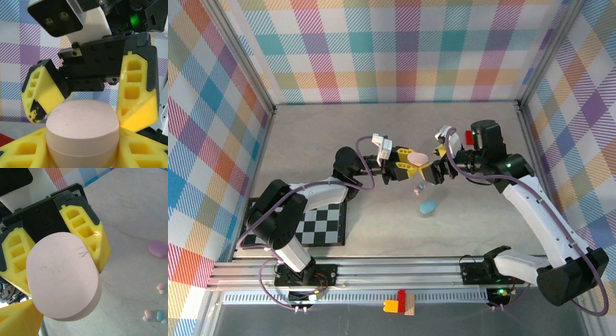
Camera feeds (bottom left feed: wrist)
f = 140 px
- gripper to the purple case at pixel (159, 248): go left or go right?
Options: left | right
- right
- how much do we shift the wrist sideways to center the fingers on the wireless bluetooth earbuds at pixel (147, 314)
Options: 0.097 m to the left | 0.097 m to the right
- 0.097 m to the right
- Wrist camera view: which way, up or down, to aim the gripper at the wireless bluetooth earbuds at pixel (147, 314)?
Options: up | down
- down
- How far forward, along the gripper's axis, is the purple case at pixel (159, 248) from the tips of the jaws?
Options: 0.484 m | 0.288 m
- 0.288 m
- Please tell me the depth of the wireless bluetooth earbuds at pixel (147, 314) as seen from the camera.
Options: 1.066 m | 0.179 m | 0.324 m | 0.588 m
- 0.324 m
